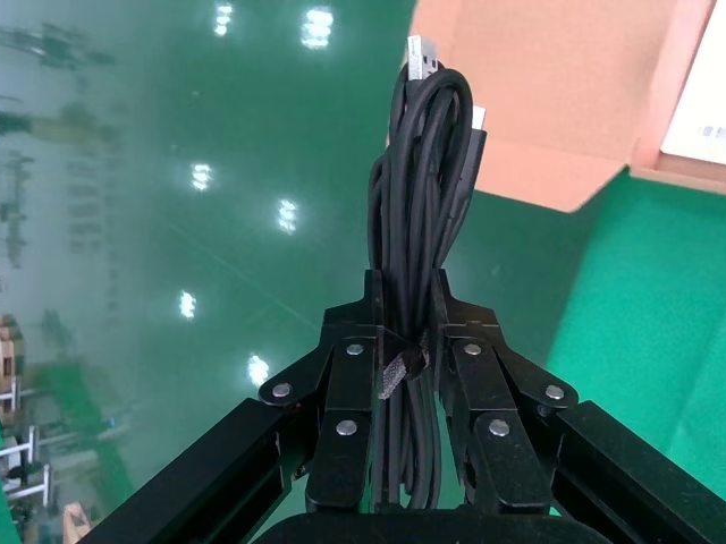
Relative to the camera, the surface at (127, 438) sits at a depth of 128 centimeters.
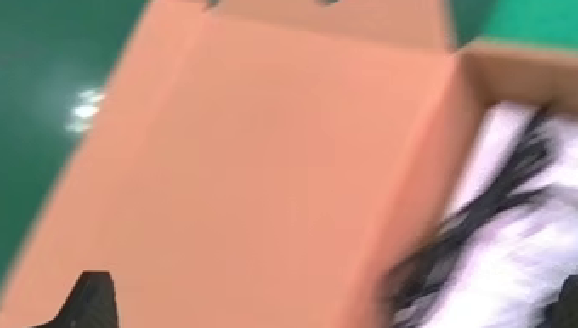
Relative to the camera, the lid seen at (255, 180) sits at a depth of 42 centimeters.
